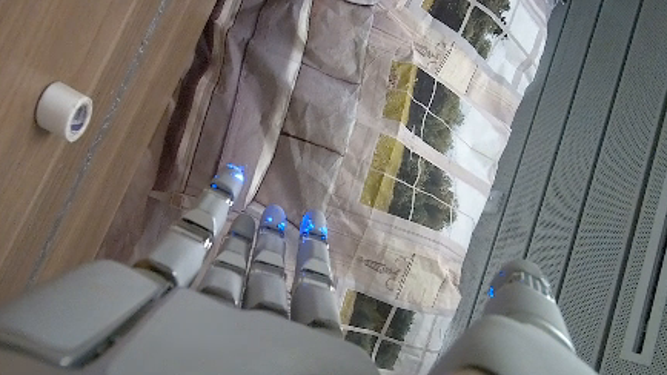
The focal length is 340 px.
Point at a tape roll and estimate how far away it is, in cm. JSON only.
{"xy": [63, 111], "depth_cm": 29.0}
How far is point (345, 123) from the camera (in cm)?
75.1
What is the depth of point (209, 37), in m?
0.745
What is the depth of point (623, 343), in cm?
116.3
